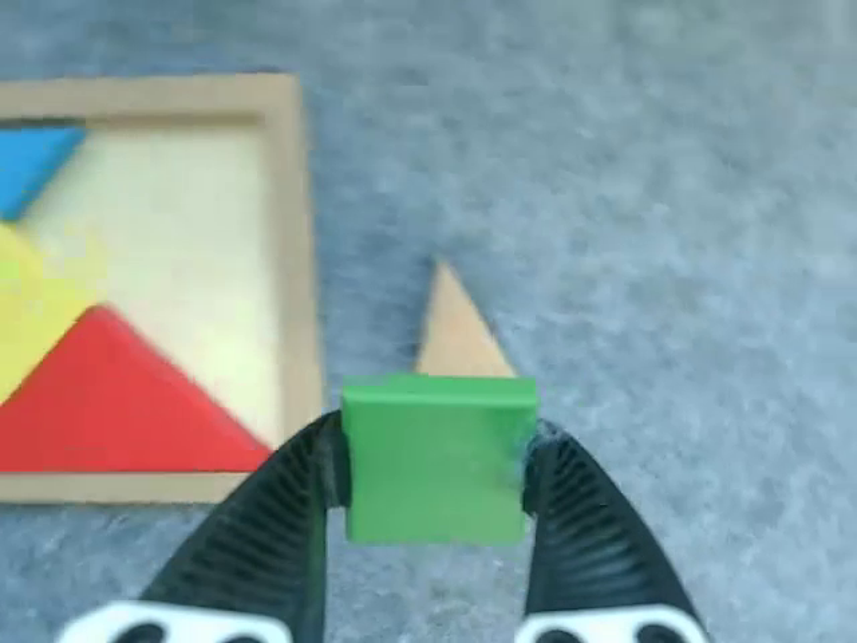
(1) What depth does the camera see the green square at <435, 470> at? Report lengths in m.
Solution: 0.117 meters, roughly.
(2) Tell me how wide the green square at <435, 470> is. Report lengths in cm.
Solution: It's about 3.4 centimeters across.
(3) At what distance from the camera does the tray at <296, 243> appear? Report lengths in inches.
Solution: Maybe 6.7 inches.
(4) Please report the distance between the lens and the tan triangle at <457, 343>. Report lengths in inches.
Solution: It's 6.7 inches away.
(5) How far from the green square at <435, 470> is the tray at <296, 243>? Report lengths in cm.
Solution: Straight line: 8.4 centimeters.
